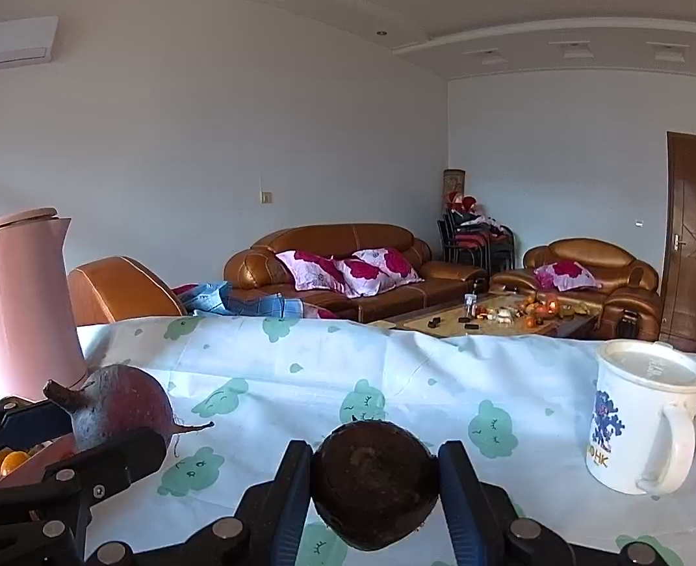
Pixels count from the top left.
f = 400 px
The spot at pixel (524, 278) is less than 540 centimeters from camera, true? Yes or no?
Yes.

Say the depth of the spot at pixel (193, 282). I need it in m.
The camera is 2.679 meters from the spot at pixel (193, 282).

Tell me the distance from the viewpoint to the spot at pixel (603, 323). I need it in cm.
246.4 centimeters.

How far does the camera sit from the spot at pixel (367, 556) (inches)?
About 7.3 inches from the camera.

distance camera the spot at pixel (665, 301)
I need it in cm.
Estimated at 303.8 centimeters.

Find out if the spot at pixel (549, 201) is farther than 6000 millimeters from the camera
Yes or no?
No.

